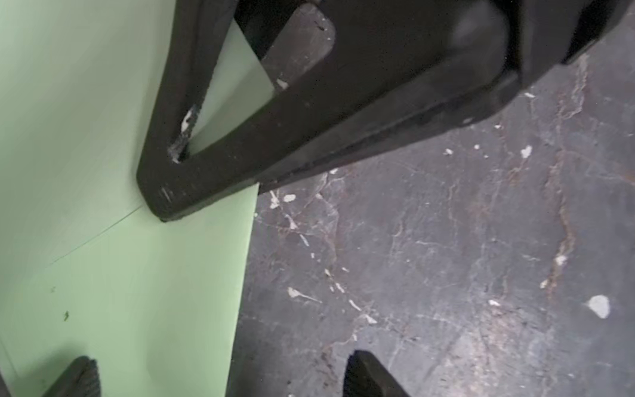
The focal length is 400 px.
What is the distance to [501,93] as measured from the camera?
0.083m

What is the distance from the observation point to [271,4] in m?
0.099

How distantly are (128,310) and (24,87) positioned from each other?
8.9 cm

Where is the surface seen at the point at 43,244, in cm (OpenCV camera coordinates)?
(-9.6, 1.6, 12.4)

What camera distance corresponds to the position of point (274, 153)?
7.4cm

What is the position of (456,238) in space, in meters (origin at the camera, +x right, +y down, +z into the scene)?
(0.048, 0.012, 0.166)

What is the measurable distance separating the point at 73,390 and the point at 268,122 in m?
0.066

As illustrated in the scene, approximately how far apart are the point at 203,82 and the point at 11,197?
0.311ft

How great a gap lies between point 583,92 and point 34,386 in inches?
9.47

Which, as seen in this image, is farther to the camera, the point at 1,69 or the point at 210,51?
the point at 1,69

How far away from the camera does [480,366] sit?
153 millimetres

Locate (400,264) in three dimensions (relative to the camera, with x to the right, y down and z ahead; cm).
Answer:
(2.7, 2.1, 15.7)

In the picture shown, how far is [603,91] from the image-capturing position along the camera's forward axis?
0.674 ft

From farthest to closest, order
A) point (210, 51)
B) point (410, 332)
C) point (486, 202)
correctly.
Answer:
1. point (486, 202)
2. point (410, 332)
3. point (210, 51)

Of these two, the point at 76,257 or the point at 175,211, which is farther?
the point at 76,257

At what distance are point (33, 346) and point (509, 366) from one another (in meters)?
0.156

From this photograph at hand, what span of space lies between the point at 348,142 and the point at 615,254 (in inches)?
5.77

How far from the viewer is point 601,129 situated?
0.197 metres

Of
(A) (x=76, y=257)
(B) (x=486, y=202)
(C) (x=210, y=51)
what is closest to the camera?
(C) (x=210, y=51)

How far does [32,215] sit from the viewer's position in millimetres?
125

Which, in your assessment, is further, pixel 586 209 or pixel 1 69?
pixel 586 209

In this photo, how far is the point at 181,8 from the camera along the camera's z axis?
79mm

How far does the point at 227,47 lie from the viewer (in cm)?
9.4
